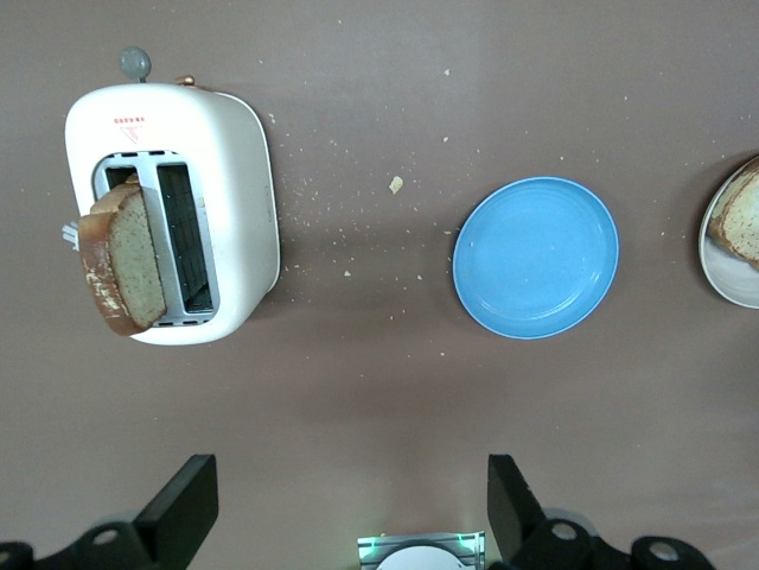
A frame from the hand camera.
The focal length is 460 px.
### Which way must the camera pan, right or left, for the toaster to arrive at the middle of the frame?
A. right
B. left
B.

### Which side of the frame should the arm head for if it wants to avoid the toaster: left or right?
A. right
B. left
A.

